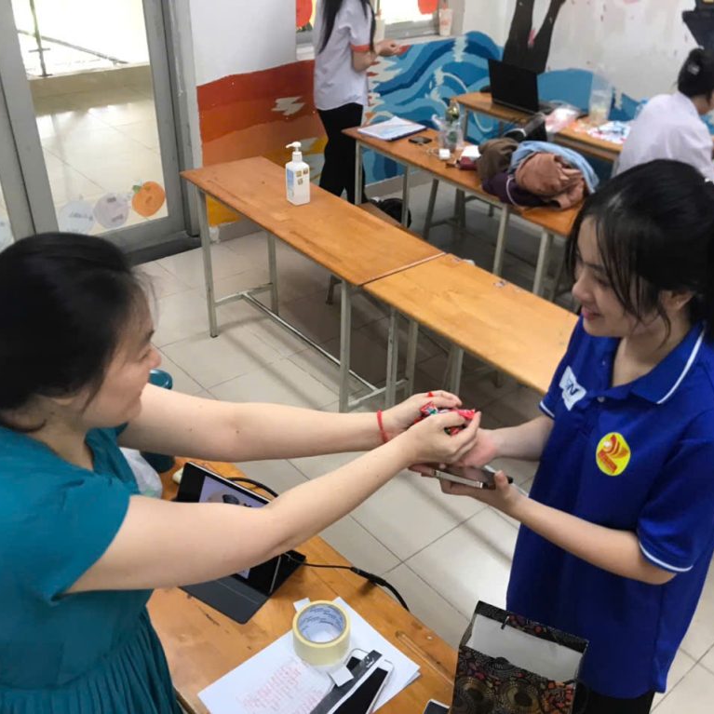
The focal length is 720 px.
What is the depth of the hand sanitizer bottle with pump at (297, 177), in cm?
316.6
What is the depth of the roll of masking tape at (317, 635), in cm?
137.1
